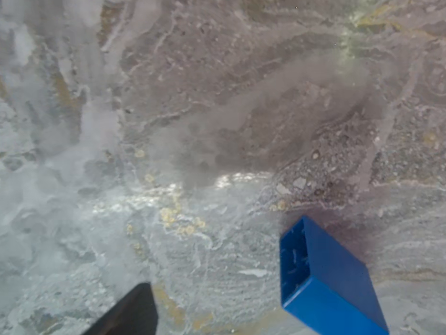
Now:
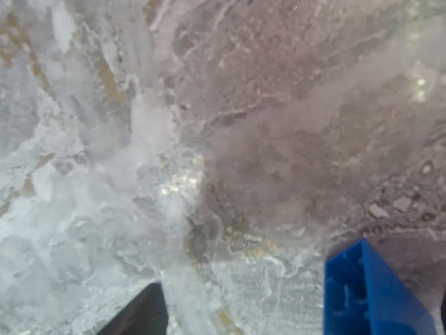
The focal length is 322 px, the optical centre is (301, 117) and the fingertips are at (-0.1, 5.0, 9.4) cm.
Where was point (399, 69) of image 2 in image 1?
[292, 84]
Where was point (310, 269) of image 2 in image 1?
[232, 240]
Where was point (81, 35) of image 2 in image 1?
[40, 52]
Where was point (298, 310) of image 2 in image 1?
[223, 277]
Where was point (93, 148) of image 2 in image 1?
[43, 146]
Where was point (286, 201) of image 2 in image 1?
[212, 185]
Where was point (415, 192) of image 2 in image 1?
[308, 174]
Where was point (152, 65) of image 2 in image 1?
[102, 78]
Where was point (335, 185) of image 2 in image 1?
[249, 171]
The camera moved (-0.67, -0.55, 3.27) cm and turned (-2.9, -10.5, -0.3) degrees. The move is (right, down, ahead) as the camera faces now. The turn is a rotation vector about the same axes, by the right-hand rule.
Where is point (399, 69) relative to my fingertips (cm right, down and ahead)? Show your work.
Match in image 1: (292, 84)
Lens distortion: small
With the camera's turn undone = (292, 84) rotated by (2.9, 10.5, 0.3) degrees = (352, 67)
Parallax in x = 352 - 399 = -47 px
Pixels from centre = 352 - 301 = 51 px
Depth = (focal length × move right - pixels from centre × move ahead) / parallax = (322 × (-0.67) - 51 × 3.27) / (-47) = (-215.74 - 166.77) / (-47) = -382.51 / (-47) = 8.1 cm
Right of the camera = (x - centre x) × depth / focal length = (399 - 301) × 8.1 / 322 = 2.5 cm
Down from the camera = (y - centre y) × depth / focal length = (69 - 117) × 8.1 / 322 = -1.2 cm
From the fingertips = (right, down, depth) - fingertips = (2.5, -1.2, 8.1) - (-0.1, 5.0, 9.4) = (2.6, -6.2, -1.3) cm
Between the fingers? no
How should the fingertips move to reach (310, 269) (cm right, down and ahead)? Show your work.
Match in image 1: (232, 240)
Lens distortion: small
With the camera's turn undone = (232, 240) rotated by (2.9, 10.5, 0.3) degrees = (292, 219)
Parallax in y = 219 - 269 = -50 px
Pixels from centre = 219 - 117 = 102 px
Depth = (focal length × move down - pixels from centre × move ahead) / parallax = (322 × (-0.55) - 102 × 3.27) / (-50) = (-177.1 - 333.54) / (-50) = -510.64 / (-50) = 10.2 cm
Right of the camera ≈ 0.3 cm
Down from the camera ≈ 4.5 cm
From the fingertips = (right, down, depth) - fingertips = (0.3, 4.5, 10.2) - (-0.1, 5.0, 9.4) = (0.4, -0.5, 0.8) cm
Between the fingers? maybe
